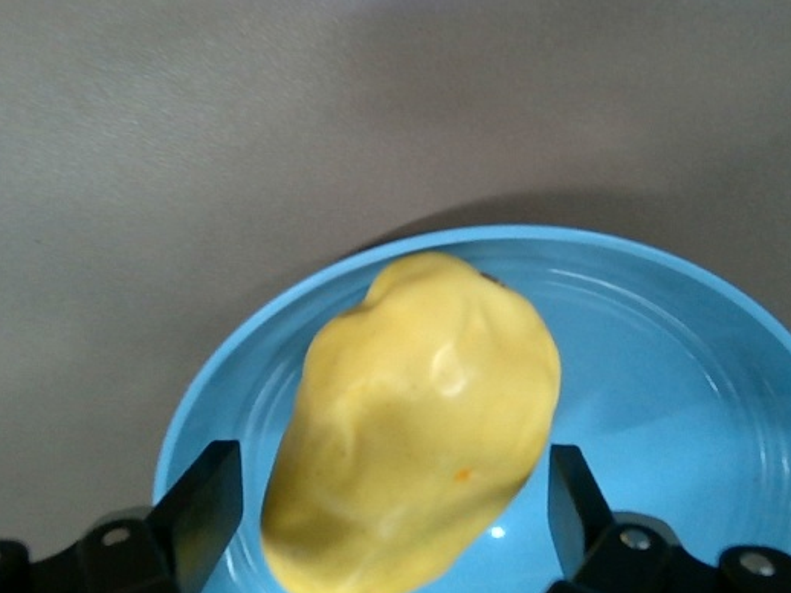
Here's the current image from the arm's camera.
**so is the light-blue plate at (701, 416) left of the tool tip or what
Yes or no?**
no

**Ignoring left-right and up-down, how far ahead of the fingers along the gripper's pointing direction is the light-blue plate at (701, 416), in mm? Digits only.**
9

